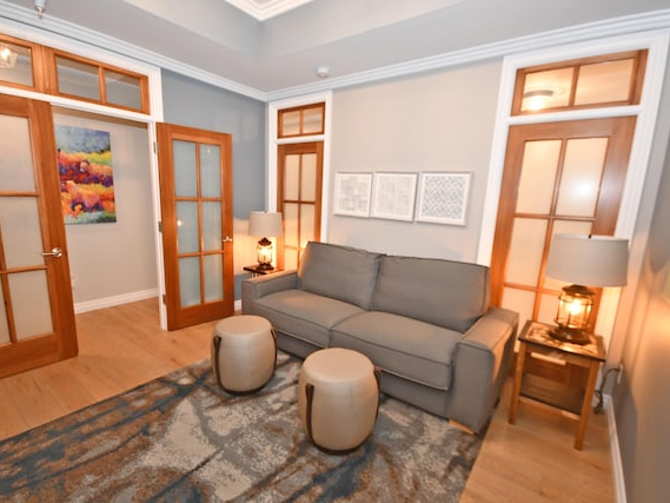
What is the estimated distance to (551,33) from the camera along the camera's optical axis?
7.04 feet

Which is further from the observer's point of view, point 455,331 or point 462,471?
point 455,331

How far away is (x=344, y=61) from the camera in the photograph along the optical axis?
8.91 ft

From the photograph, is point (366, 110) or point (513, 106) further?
point (366, 110)

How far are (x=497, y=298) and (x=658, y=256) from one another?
1.03 meters

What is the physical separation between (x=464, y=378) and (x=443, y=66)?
7.85 feet

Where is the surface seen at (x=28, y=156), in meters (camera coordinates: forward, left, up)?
(2.23, 2.26, 0.70)

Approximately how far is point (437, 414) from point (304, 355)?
109 centimetres

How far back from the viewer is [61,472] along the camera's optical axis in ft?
4.95

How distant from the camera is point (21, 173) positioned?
2.22 metres

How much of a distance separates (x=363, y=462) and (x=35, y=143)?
10.2 feet

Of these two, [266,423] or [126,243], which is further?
[126,243]

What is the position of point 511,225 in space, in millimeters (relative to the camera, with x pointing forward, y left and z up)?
(2486, -1374, 202)

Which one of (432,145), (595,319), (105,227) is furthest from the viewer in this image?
(105,227)

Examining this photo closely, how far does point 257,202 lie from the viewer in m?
3.86

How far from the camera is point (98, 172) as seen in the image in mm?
3474

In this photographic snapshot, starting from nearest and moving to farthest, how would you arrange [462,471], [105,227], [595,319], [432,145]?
[462,471] → [595,319] → [432,145] → [105,227]

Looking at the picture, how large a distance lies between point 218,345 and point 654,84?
3190mm

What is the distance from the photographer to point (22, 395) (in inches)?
82.0

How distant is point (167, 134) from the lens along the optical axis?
9.40 ft

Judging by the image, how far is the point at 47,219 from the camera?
7.69 feet

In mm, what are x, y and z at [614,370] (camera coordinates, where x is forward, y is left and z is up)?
(2201, -1903, -814)

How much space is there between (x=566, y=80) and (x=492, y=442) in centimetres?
246
